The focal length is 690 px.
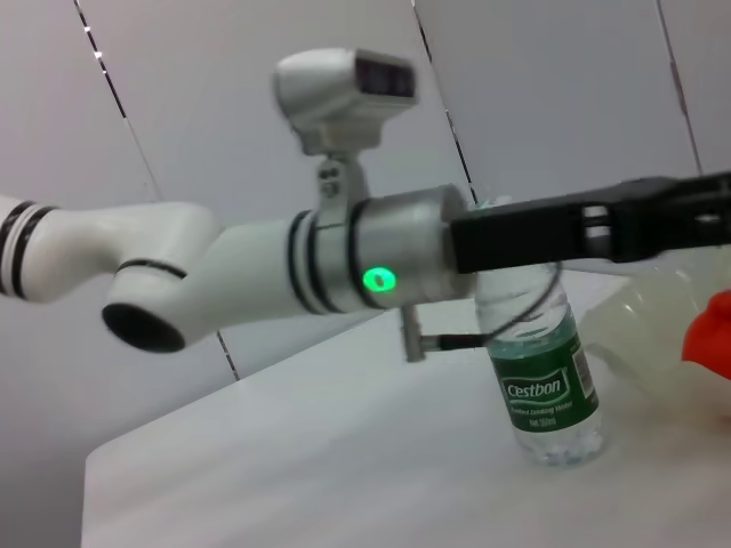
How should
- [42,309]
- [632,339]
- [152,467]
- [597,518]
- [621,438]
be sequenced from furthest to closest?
1. [42,309]
2. [152,467]
3. [632,339]
4. [621,438]
5. [597,518]

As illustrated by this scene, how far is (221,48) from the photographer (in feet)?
2.77

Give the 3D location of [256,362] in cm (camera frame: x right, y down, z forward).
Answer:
(-15.3, 11.4, 90.7)

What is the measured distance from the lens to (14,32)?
0.77 metres

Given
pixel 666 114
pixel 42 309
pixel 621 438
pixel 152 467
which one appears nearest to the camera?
pixel 621 438

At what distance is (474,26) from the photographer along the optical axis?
2.690 ft

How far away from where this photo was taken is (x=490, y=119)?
0.87 meters

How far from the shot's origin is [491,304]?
17.40 inches

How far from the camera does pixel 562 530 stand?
1.301 ft

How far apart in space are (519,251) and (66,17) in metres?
0.68

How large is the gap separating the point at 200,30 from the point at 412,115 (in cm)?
29.2

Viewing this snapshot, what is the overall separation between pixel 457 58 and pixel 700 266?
446 millimetres

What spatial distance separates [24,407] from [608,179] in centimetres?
70.2

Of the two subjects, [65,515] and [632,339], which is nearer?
[632,339]

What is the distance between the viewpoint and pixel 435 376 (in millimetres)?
679

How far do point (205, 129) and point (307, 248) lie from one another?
0.53 m

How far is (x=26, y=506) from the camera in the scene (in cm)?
82.4

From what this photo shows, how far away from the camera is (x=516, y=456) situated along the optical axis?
1.601ft

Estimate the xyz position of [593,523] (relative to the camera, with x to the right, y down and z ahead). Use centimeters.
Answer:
(12.4, 14.0, 39.3)

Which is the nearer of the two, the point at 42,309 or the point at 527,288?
the point at 527,288

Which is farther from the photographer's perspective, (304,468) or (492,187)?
(492,187)

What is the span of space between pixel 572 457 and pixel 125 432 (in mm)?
597

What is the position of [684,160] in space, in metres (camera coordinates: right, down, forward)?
(0.276, -0.102, 0.619)
